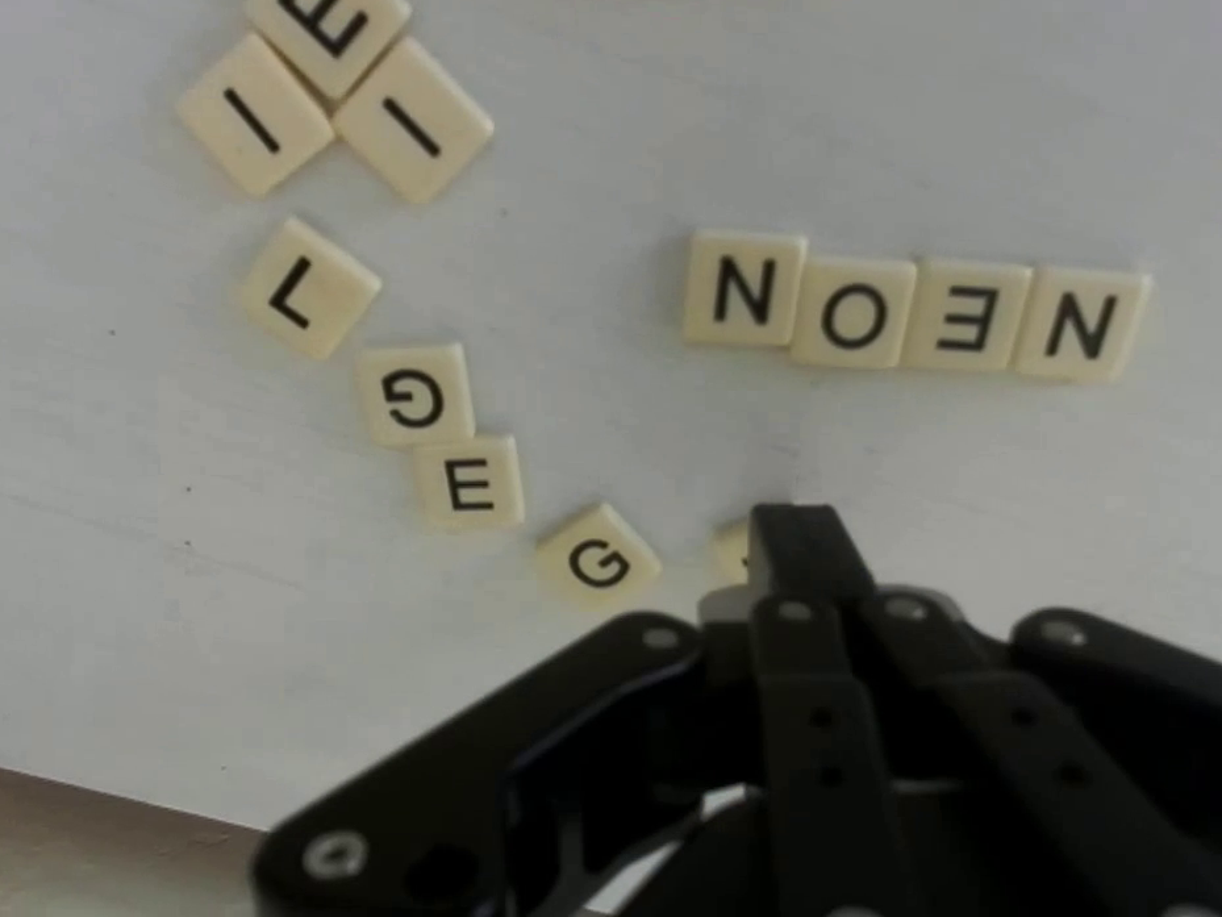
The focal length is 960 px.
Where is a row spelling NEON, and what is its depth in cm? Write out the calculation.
Position in the image: (935, 315)
Endpoints: (686, 287), (1134, 336)
Size in the image = sqrt((1134 - 686)^2 + (336 - 287)^2) = 451 px
Physical size ≈ 7.6 cm
Distance = focal length * physical size / size in the image = 960 * 7.6 / 451 = 16.2 cm
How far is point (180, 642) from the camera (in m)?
0.207
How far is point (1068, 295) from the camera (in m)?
0.159
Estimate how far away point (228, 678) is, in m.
0.212
